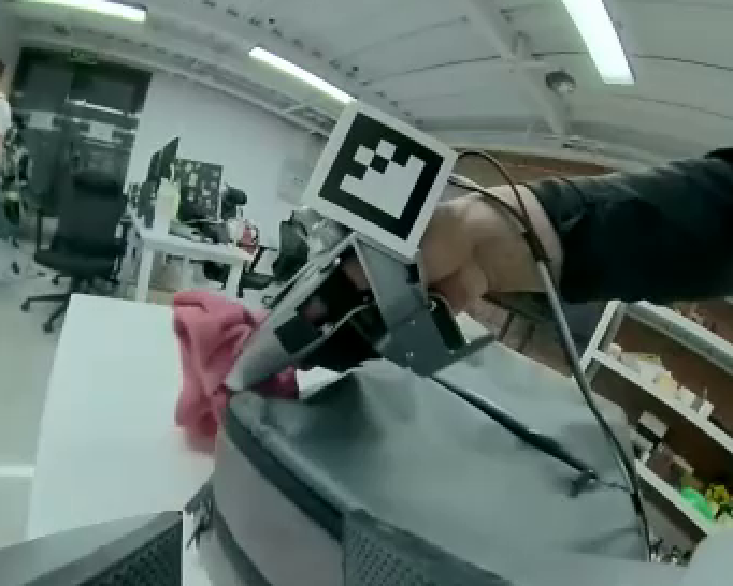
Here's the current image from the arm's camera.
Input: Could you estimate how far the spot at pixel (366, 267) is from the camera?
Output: 0.18 metres
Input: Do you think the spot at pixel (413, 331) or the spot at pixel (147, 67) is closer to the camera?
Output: the spot at pixel (413, 331)
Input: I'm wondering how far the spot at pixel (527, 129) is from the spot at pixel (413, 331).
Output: 3.96 metres
